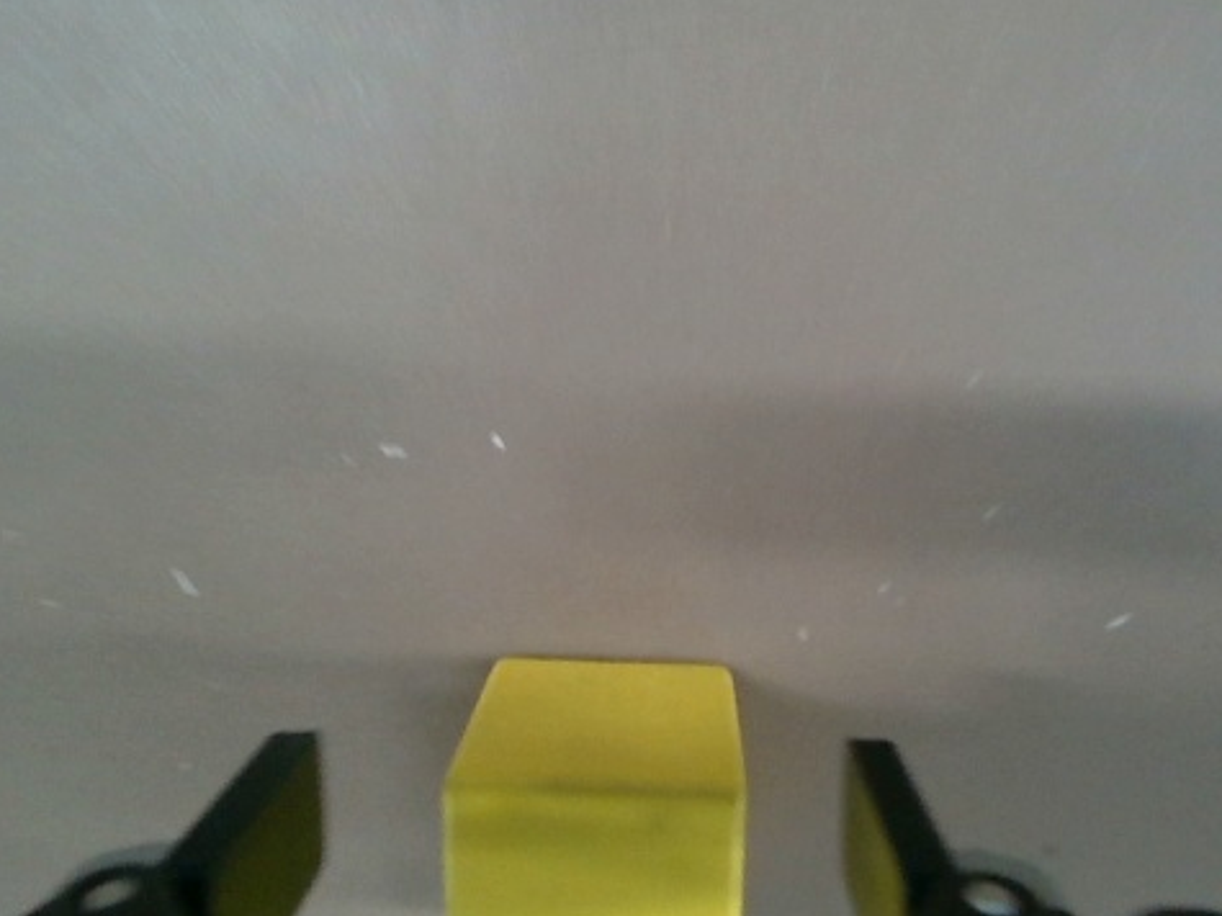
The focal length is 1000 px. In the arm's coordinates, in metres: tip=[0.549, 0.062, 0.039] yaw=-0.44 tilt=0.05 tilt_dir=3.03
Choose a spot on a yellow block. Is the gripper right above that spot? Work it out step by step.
Yellow block: pixel (595, 829)
Spot straight below the gripper: (591, 772)
Error right in the picture: about 0.001 m
Error up in the picture: about -0.004 m
Picture right, in the arm's axes = (cos(yaw), sin(yaw)) = (cos(-0.44), sin(-0.44)) = (0.905, -0.426)
Picture up, in the arm's axes = (-sin(yaw), cos(yaw)) = (0.426, 0.905)
Move = error right * picture right + error up * picture up = 0.001 * (0.905, -0.426) + (-0.004) * (0.426, 0.905) = (-0.001, -0.004) m
Goal = tip + move = (0.549, 0.062) + (-0.001, -0.004) = (0.548, 0.058) m
Length of the move = sqrt((-0.001)^2 + (-0.004)^2) = 0.004 m
Lined up (within 0.02 m)? 0.004 < 0.02, so yes
